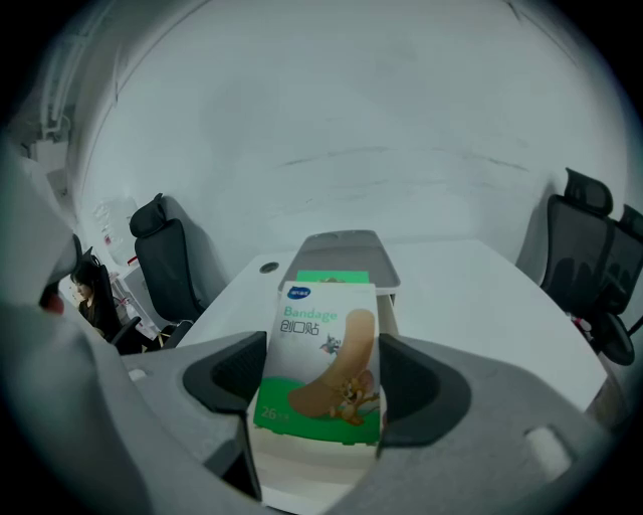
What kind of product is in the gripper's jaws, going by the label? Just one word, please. Bandages
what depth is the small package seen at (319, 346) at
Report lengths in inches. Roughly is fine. 3 in
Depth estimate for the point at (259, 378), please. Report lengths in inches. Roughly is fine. 3 in
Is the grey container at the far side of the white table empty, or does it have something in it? I can't tell for sure, because an object in front hides part of the grey container.
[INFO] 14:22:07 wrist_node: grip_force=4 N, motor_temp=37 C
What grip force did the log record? The log recorded a grip force of 4 N.
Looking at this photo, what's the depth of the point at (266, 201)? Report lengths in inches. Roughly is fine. 20 in
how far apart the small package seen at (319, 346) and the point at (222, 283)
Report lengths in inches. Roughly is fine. 34 in
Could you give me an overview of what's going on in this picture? A wide-angle view from a gripper shows its dark jaws around a white and green bandage box, above a white table with a grey container on it. Black office chairs stand on both sides in front of a pale wall. A person with dark hair is seated at the far left.
